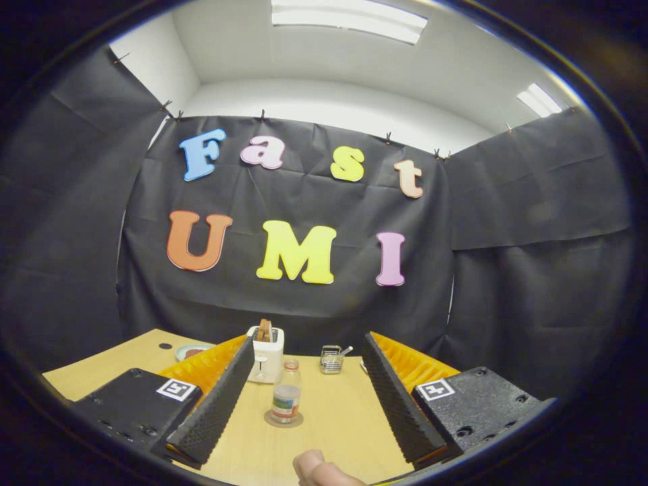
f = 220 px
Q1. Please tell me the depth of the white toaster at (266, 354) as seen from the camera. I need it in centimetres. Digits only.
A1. 52.6

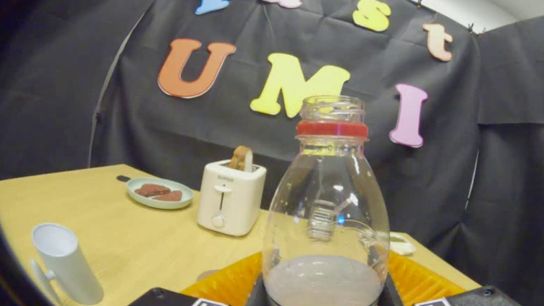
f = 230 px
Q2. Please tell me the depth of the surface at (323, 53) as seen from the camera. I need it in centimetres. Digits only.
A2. 86.6

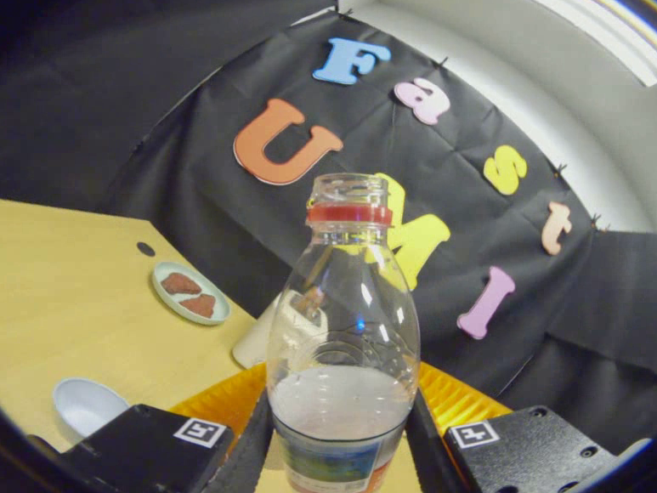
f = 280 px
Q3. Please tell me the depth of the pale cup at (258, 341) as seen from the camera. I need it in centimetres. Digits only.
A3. 47.0

